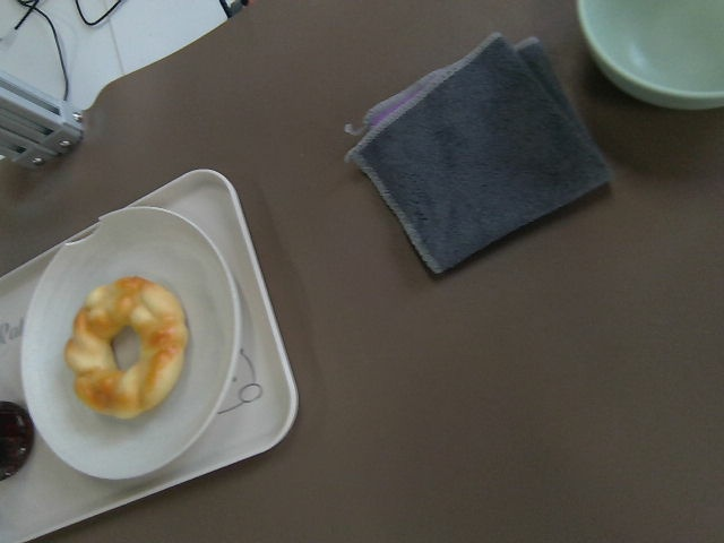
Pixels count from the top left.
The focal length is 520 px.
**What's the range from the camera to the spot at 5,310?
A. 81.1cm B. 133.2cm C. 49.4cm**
C

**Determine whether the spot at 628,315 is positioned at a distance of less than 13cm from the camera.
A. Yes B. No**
B

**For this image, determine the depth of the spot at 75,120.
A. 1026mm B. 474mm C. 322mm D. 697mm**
B

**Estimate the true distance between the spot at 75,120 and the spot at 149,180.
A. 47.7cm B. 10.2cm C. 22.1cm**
B

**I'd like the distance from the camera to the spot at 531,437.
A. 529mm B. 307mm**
B

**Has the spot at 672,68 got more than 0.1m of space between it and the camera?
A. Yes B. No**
A

